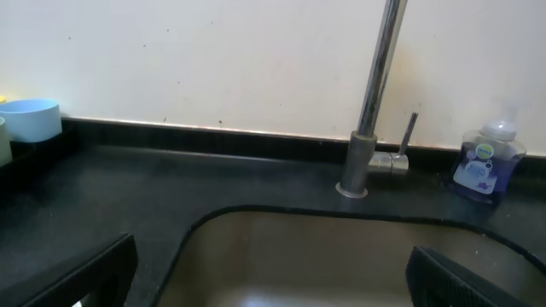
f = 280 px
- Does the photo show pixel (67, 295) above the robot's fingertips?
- No
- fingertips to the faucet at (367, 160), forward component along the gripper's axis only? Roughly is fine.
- 11 in
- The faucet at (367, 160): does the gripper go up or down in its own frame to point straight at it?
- Down
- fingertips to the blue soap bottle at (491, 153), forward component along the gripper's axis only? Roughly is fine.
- 11 in
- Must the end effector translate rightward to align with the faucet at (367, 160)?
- Yes
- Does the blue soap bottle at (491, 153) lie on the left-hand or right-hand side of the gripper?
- Right
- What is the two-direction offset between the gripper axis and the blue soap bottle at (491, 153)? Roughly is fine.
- 12 in right, then 4 in down
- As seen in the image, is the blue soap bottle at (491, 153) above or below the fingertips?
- Above
